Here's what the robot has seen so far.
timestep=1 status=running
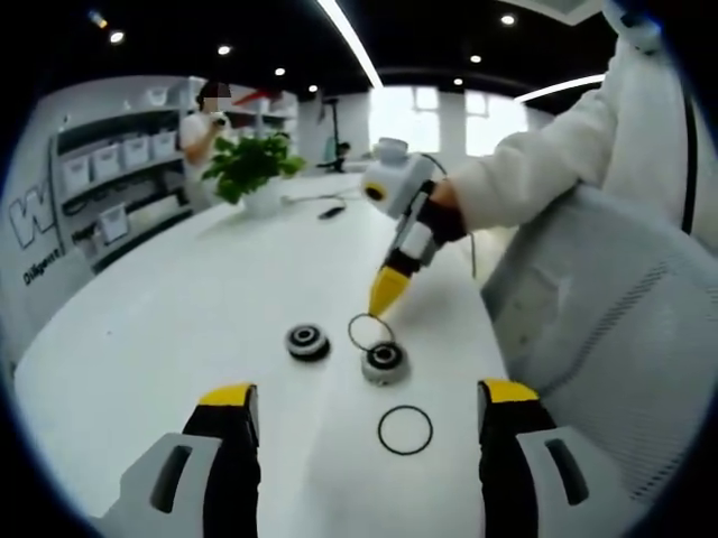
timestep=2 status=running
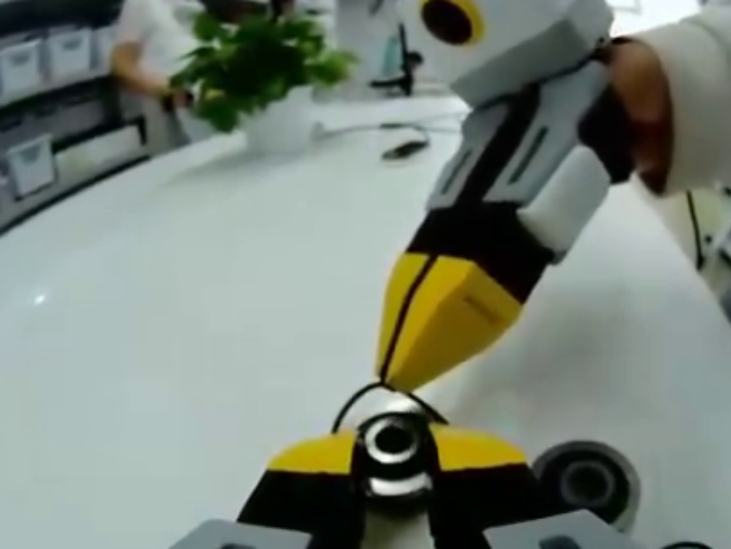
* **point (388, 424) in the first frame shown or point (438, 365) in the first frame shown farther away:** point (438, 365) in the first frame shown
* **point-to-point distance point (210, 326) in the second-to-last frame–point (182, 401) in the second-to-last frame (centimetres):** 12
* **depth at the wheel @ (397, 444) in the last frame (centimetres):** 12
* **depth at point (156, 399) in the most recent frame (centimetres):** 17
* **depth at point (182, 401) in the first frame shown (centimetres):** 16
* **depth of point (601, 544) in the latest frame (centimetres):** 4
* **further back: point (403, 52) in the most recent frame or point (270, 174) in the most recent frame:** point (403, 52) in the most recent frame
